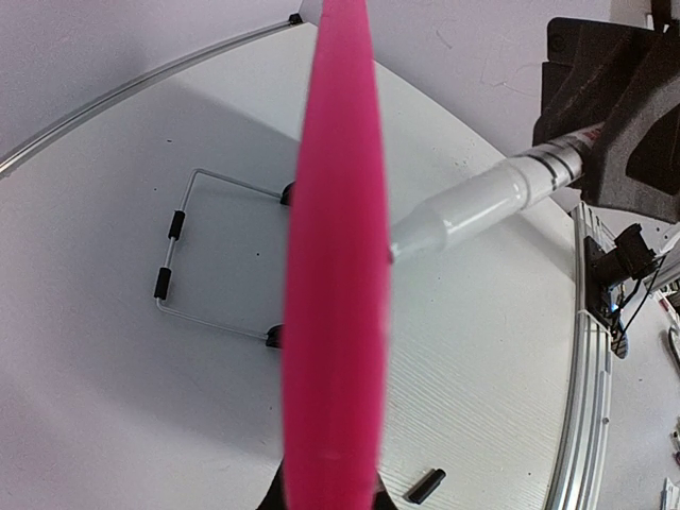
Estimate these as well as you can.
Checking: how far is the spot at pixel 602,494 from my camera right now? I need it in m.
~0.317 m
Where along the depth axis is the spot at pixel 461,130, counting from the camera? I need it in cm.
~63.5 cm
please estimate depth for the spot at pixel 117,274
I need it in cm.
~27.9 cm
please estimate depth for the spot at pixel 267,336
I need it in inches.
~12.0 in
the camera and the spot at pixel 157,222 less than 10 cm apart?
no
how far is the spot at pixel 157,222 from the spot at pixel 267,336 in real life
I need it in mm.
~150 mm
